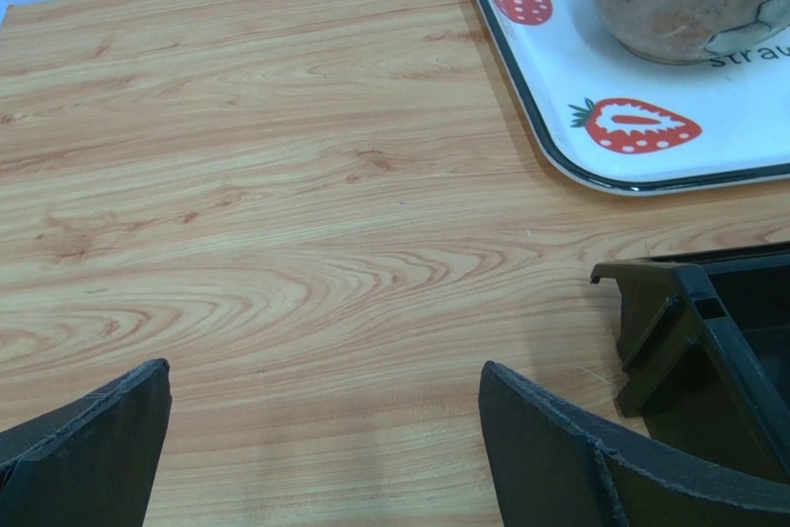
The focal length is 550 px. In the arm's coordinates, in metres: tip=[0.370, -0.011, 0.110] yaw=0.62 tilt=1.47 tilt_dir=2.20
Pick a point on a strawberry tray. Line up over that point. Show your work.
Strawberry tray: at (646, 128)
Spot straight below the gripper: (354, 483)
Error right in the picture ~ 0.171 m
Error up in the picture ~ 0.189 m
Picture right, in the arm's axes = (cos(yaw), sin(yaw)) = (cos(0.62), sin(0.62)) = (0.814, 0.581)
Picture up, in the arm's axes = (-sin(yaw), cos(yaw)) = (-0.581, 0.814)
Move = error right * picture right + error up * picture up = 0.171 * (0.814, 0.581) + 0.189 * (-0.581, 0.814) = (0.029, 0.253) m
New position = tip + move = (0.370, -0.011) + (0.029, 0.253) = (0.399, 0.242) m
Distance to move = sqrt(0.029**2 + 0.253**2) = 0.255 m
Lined up before the move (within 0.02 m)? 0.255 >= 0.02, so no
